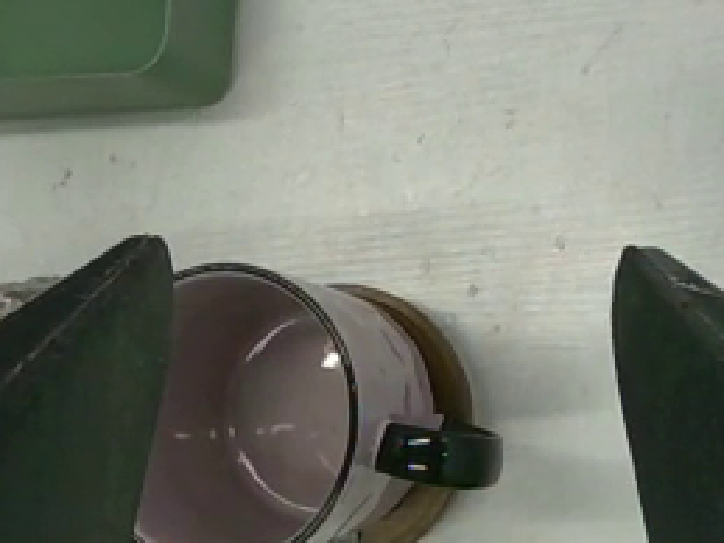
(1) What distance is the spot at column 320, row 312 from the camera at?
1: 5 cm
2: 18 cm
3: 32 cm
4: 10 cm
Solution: 3: 32 cm
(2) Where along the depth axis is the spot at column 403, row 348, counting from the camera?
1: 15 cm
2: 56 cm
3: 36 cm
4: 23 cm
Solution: 3: 36 cm
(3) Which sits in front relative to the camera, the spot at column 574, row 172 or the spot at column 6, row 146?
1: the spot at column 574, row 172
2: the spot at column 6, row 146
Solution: 1: the spot at column 574, row 172
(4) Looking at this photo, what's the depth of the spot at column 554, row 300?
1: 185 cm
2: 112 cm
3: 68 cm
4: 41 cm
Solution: 4: 41 cm
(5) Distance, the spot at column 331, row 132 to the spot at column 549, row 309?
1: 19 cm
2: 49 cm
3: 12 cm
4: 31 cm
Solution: 3: 12 cm
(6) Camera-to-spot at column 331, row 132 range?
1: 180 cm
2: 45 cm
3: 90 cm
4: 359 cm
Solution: 2: 45 cm
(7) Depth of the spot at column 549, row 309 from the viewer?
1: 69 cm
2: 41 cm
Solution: 2: 41 cm
